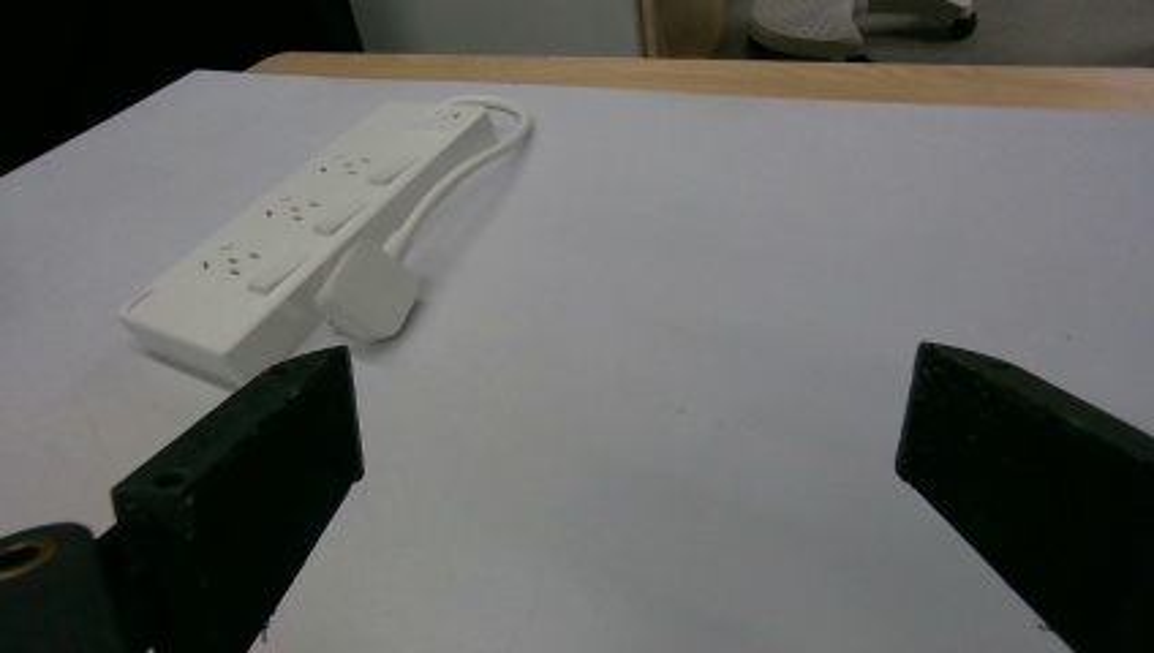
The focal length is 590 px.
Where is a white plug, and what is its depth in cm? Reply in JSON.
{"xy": [366, 297], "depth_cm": 25.3}
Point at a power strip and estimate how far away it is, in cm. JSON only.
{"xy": [227, 314], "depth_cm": 26.2}
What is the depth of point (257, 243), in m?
0.299
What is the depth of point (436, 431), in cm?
22.7
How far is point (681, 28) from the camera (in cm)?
156.3
